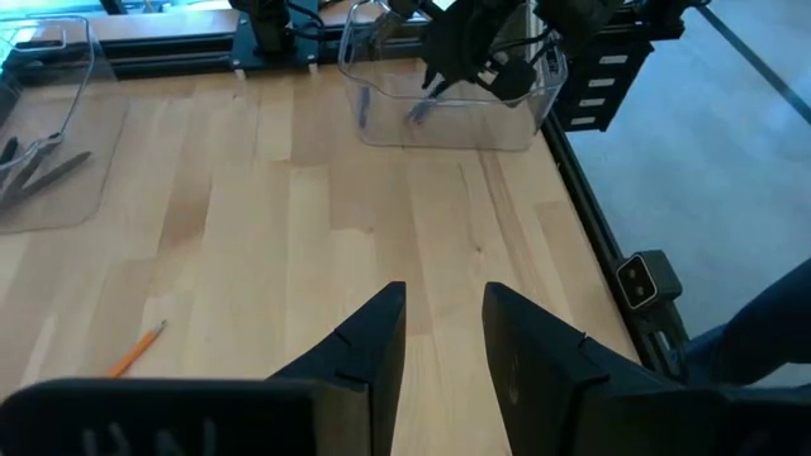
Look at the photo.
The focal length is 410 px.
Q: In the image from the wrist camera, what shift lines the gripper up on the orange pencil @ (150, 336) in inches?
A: 10.3 inches to the left, 6.9 inches down
